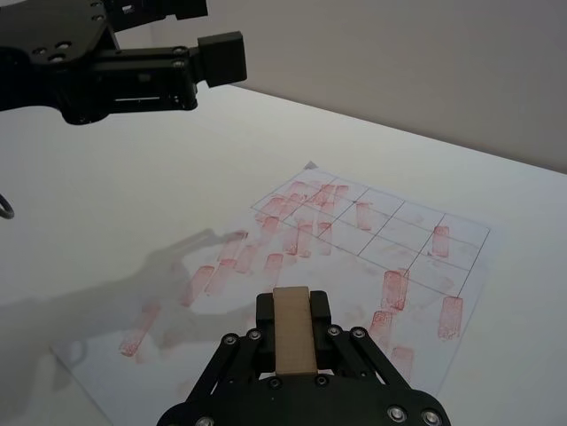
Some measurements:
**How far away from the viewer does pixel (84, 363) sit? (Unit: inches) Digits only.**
8.3

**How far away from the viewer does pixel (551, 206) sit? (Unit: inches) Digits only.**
12.6

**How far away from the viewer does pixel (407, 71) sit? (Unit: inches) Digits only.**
16.9

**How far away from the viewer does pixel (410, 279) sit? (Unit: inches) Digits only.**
10.2

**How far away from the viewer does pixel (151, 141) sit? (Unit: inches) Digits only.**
18.3

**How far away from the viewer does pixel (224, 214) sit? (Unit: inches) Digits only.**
13.0

